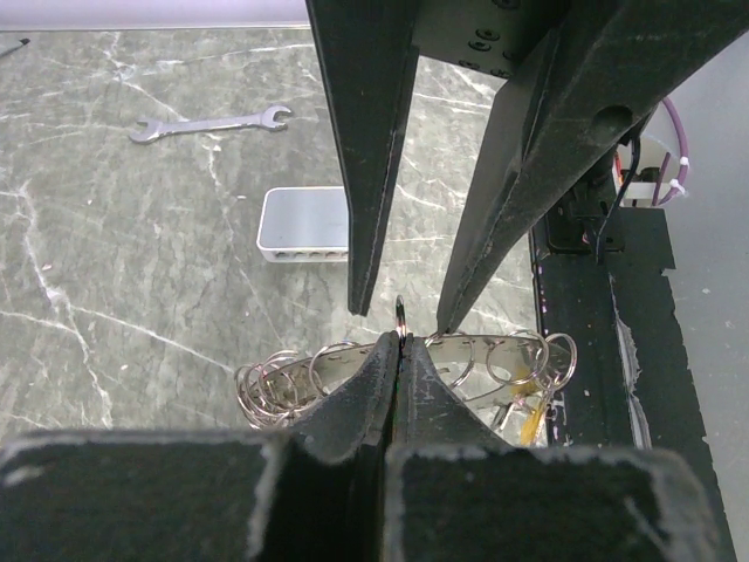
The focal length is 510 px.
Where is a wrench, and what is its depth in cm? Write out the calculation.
Location: (159, 129)
Edge pixels: (141, 131), (275, 118)
Span in pixels = √((275 - 141)² + (131 - 118)²) = 135 px
Real span ≈ 14.6 cm
Depth = focal length · real span / span in pixels = 510 · 14.6 / 135 = 55.2 cm
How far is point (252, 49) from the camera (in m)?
0.604
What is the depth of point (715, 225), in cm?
47.2
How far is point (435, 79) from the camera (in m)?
0.575
